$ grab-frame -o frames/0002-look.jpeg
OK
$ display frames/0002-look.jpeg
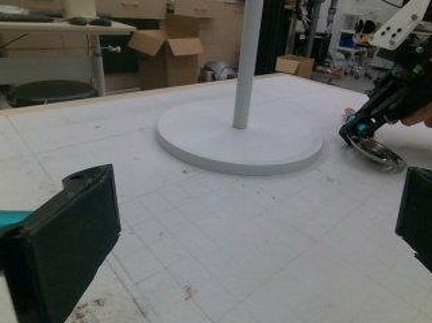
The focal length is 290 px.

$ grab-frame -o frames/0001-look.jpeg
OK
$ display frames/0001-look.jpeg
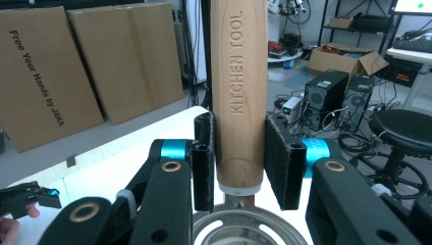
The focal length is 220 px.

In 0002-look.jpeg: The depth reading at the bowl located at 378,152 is 336 mm.
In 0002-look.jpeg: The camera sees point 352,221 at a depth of 243 mm.
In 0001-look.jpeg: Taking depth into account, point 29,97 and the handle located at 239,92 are 1980 mm apart.
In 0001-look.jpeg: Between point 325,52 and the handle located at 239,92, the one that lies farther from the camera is point 325,52.
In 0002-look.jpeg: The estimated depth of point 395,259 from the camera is 207 mm.
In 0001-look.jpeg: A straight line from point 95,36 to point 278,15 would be 2181 mm long.
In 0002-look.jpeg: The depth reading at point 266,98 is 577 mm.
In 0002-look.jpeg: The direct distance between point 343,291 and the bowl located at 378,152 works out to 214 mm.
